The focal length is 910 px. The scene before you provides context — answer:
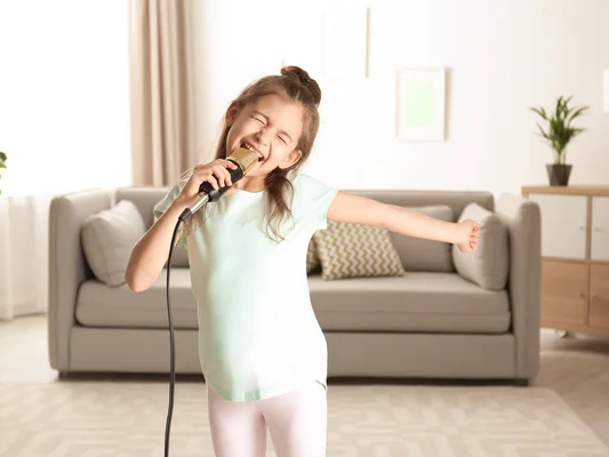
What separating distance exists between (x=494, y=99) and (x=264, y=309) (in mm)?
4322

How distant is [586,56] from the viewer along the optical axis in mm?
5202

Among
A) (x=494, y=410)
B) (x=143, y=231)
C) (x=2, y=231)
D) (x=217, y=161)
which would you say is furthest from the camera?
(x=2, y=231)

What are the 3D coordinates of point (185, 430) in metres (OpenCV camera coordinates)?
(-0.42, 0.70, 3.17)

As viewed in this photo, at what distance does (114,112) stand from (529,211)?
2928 mm

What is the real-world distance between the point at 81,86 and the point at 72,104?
13 centimetres

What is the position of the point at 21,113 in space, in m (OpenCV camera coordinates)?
(-1.61, -0.65, 5.17)

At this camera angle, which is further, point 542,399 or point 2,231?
point 2,231

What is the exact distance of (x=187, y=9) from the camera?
19.3 feet

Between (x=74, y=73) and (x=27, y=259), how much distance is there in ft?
3.74

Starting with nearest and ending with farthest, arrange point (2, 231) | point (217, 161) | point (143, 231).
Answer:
1. point (217, 161)
2. point (143, 231)
3. point (2, 231)

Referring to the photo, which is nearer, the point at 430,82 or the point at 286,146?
the point at 286,146

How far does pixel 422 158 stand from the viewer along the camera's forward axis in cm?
557

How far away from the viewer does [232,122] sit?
1.48 metres

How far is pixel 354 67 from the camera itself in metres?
5.61

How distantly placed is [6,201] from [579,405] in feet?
10.7

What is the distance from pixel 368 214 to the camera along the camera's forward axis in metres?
1.48

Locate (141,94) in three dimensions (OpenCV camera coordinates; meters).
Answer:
(-1.02, -0.84, 5.68)

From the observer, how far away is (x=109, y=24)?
18.3 feet

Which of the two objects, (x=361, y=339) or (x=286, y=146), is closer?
(x=286, y=146)

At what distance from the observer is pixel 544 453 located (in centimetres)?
296

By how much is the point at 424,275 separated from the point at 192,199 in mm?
2922

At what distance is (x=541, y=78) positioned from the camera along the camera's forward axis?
532 centimetres
